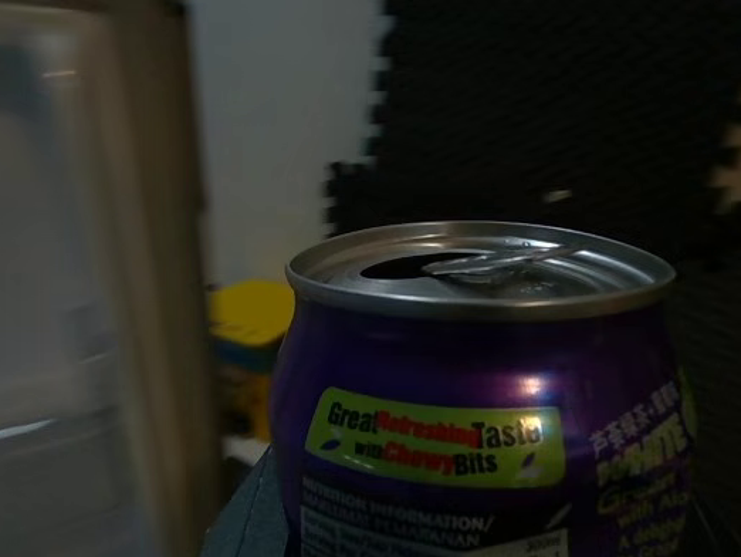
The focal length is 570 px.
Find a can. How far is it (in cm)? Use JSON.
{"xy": [484, 419], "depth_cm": 5.6}
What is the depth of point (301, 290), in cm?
6.6
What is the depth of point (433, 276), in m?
0.066
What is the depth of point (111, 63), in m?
0.288
